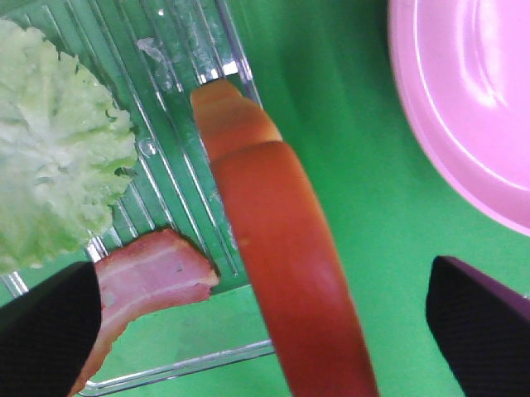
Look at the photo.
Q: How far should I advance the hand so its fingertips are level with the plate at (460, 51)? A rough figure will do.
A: 9 centimeters
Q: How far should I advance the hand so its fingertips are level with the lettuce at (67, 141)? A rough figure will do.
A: 10 centimeters
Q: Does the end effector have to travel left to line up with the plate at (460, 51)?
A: nope
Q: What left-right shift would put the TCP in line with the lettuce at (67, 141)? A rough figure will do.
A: left by 10 centimeters
